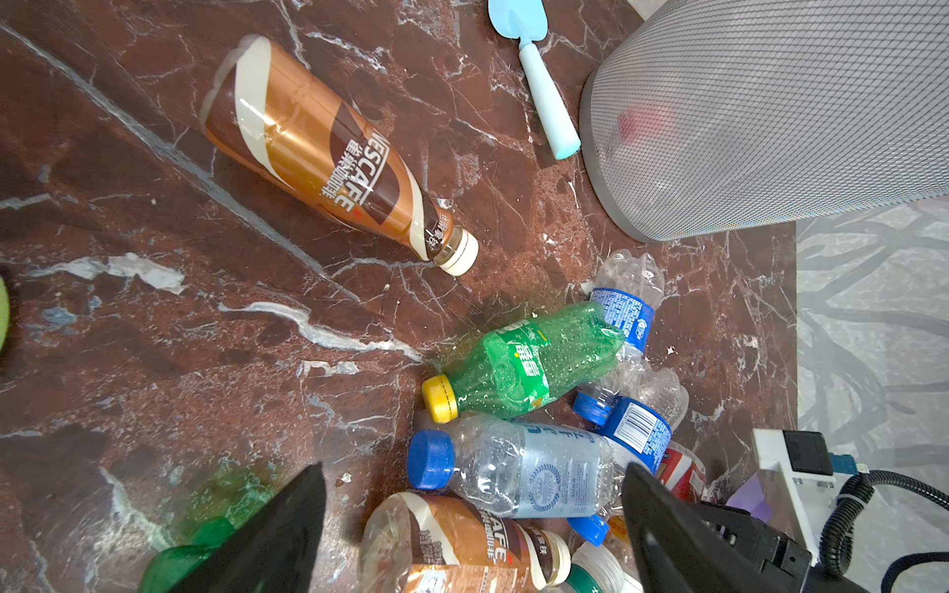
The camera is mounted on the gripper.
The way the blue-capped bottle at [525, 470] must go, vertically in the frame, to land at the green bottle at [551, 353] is up.
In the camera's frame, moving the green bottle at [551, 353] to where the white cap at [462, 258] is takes 0.063 m left, 0.063 m up and 0.002 m forward.
